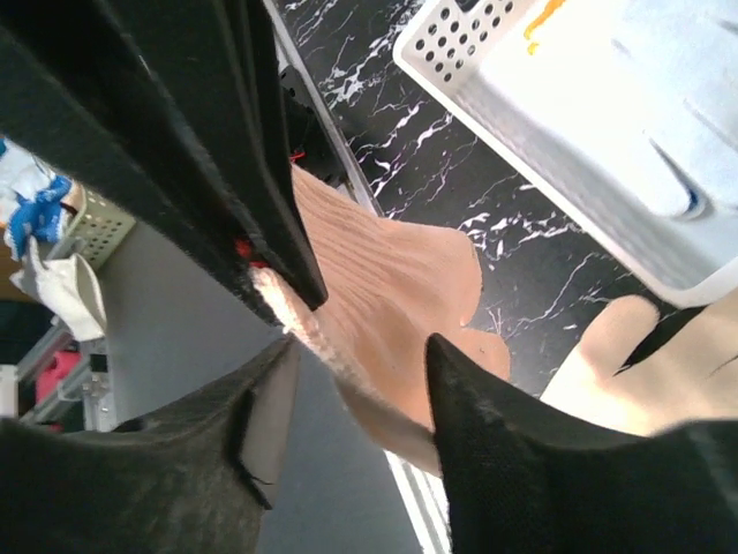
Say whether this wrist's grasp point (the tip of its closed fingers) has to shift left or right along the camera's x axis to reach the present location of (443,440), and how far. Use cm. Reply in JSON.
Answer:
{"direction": "right", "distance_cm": 2.1}

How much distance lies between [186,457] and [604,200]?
1.130 ft

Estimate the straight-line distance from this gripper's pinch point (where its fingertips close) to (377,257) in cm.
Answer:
2.9

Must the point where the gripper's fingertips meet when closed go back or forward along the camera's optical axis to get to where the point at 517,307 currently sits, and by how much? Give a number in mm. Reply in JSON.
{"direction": "forward", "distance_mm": 203}

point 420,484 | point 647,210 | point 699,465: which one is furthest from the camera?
point 420,484

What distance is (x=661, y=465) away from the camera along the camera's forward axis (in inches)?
1.40

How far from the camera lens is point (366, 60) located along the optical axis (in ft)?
1.643

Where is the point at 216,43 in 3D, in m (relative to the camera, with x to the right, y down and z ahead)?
(-0.023, -0.036, 0.067)

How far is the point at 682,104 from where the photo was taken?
29.2cm

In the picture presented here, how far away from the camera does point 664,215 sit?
0.944 ft

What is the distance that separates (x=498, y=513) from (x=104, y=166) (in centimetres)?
8.3

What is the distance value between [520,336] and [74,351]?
2.682ft

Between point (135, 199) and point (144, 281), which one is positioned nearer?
point (135, 199)

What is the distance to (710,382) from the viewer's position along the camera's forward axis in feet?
0.884

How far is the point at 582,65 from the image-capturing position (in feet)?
1.119

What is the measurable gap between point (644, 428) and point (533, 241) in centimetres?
15.1

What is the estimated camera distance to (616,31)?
0.331m

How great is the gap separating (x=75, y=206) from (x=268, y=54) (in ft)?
2.310

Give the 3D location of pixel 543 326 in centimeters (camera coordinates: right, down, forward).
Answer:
(13.0, 3.3, 33.8)

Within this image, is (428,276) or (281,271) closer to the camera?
(281,271)

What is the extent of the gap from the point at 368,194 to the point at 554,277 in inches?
8.06

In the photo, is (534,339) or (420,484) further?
(420,484)

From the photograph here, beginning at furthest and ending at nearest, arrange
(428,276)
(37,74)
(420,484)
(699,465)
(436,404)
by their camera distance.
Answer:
(420,484), (428,276), (436,404), (37,74), (699,465)

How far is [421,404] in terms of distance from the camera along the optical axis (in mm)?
136

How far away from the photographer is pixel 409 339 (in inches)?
5.81

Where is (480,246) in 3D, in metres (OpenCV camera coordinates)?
(0.093, -0.030, 0.381)

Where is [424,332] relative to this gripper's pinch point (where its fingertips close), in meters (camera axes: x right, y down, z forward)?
(0.021, -0.002, 0.004)
